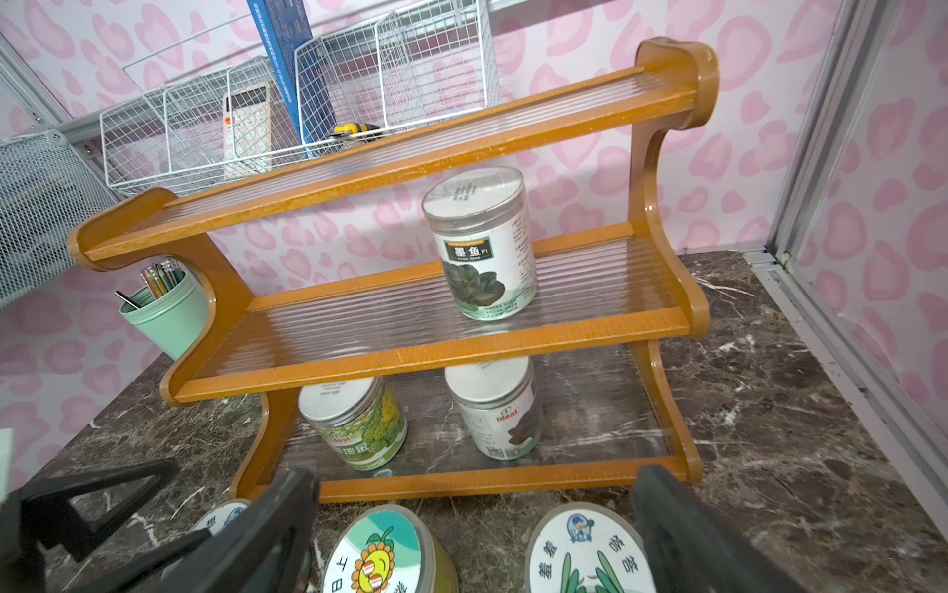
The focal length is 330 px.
- Please report the distance between the fingertips and the sunflower-lid at (378, 554). A rough figure will do.
- About 22 centimeters from the sunflower-lid at (378, 554).
